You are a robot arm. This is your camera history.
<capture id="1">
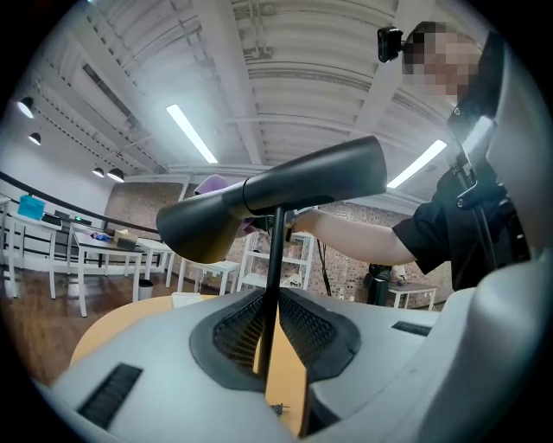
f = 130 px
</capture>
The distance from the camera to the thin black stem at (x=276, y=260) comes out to 12 cm.
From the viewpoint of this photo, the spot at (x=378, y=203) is 236 cm away.
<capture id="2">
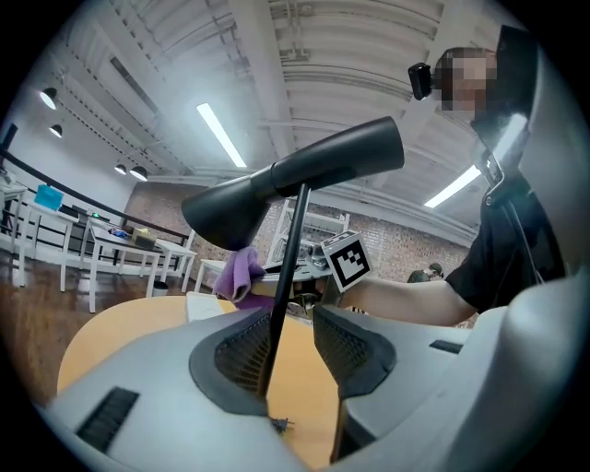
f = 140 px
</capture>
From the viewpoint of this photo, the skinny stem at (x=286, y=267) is 12 cm away.
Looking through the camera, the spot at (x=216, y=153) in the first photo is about 263 cm away.
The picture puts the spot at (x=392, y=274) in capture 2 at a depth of 212 cm.
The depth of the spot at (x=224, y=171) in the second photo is 274 cm.
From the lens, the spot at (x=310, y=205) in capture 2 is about 269 cm away.
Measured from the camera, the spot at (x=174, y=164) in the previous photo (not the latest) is 255 cm away.
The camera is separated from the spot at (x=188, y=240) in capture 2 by 264 cm.
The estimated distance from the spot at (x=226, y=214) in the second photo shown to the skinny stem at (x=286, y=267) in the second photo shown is 11 cm.
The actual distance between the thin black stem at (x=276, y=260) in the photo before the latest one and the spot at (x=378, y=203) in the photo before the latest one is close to 317 cm.
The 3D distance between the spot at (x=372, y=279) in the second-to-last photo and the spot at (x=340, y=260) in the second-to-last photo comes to 67 cm.
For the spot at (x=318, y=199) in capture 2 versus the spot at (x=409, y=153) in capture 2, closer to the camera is the spot at (x=409, y=153) in capture 2.
